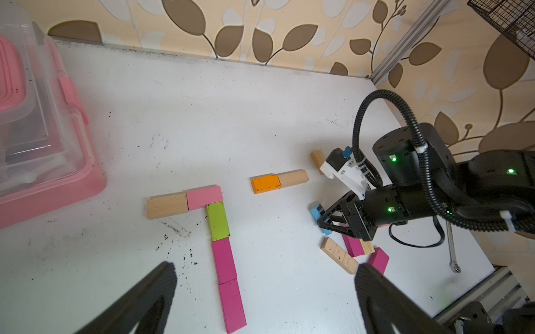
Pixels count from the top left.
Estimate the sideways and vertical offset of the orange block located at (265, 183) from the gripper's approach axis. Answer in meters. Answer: Left: 0.002 meters, down: 0.115 meters.
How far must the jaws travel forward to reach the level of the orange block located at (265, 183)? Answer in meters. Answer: Approximately 0.264 meters.
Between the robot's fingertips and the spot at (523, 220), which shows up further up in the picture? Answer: The spot at (523, 220).
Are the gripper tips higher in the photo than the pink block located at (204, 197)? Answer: No.
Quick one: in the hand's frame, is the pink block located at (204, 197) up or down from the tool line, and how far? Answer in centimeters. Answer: Down: 10.8 centimeters.
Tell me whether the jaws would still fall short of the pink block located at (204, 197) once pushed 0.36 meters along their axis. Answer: No.
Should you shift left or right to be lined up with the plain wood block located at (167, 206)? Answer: Left.
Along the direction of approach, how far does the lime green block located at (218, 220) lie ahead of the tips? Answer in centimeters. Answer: Approximately 18.5 centimeters.
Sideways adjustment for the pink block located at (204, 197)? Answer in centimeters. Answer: Left: 11.0 centimeters.
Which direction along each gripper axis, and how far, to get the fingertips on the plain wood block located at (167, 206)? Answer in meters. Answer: Left: 0.163 meters, down: 0.105 meters, forward: 0.184 meters.
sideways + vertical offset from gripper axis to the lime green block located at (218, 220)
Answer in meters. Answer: Left: 0.083 meters, down: 0.136 meters.
